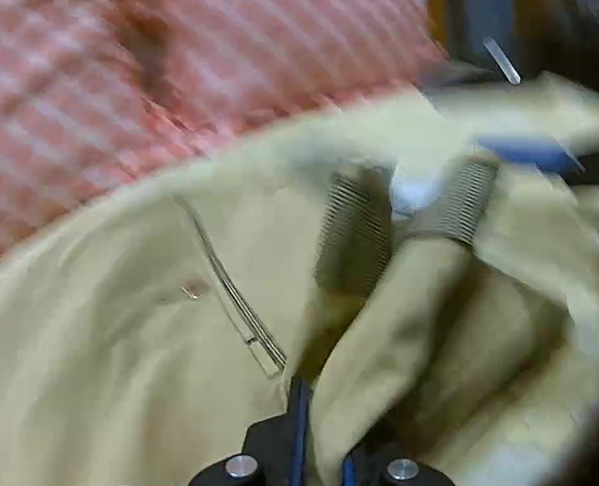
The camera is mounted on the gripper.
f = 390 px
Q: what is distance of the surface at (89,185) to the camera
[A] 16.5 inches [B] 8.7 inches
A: A
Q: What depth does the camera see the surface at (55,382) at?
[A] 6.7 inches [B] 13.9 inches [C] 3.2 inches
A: A
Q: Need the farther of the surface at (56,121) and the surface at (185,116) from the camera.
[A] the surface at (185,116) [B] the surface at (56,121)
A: A
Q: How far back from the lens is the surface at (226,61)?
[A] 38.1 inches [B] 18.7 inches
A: B
